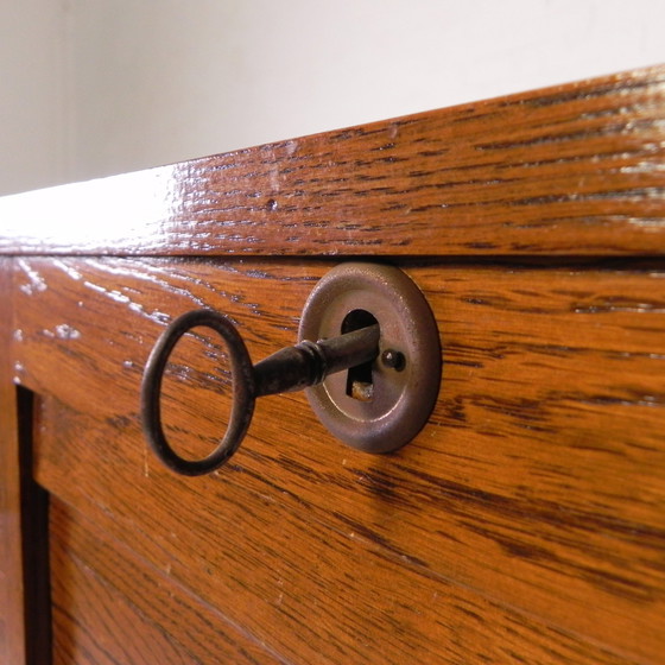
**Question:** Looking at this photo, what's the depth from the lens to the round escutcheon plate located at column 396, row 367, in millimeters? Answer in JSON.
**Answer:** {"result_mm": 151}

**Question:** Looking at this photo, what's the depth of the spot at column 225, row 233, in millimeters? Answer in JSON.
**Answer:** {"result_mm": 175}

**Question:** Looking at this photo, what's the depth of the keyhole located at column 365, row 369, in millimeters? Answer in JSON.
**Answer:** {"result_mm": 159}

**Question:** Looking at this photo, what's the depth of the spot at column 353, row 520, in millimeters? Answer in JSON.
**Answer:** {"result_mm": 161}

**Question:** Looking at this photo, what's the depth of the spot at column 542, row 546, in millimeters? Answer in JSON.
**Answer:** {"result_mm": 136}

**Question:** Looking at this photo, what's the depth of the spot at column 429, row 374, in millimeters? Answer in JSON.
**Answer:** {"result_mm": 146}

